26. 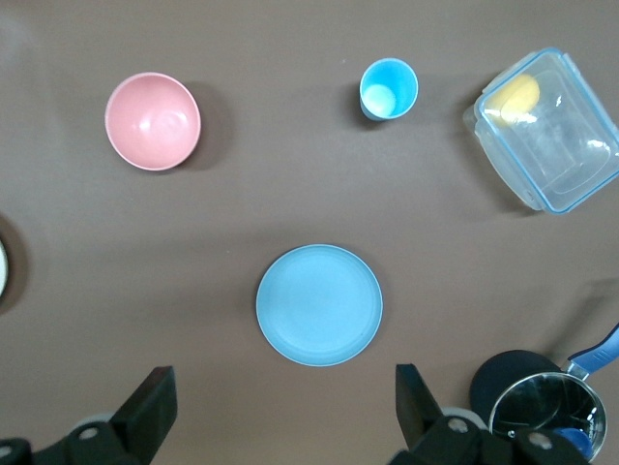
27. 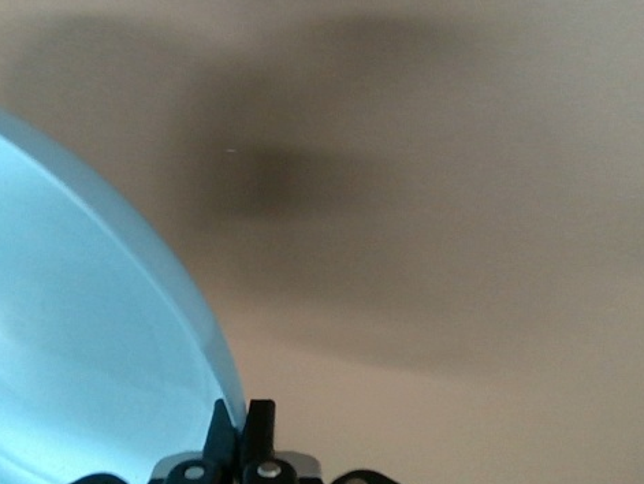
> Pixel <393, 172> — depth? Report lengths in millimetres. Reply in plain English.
Approximately 267 mm.
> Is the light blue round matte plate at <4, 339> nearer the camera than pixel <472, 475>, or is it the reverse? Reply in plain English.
Closer: the light blue round matte plate at <4, 339>
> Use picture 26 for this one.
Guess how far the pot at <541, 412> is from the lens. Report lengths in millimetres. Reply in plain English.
The pot at <541, 412> sits about 600 mm away.
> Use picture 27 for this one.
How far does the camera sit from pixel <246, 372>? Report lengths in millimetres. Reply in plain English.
Roughly 374 mm from the viewpoint.
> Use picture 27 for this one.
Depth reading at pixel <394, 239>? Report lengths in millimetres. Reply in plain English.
The camera is 288 mm from pixel <394, 239>.
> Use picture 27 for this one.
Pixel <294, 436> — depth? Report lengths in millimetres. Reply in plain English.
Close to 401 mm.
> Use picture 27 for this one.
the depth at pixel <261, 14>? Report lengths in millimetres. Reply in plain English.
Estimated at 238 mm.
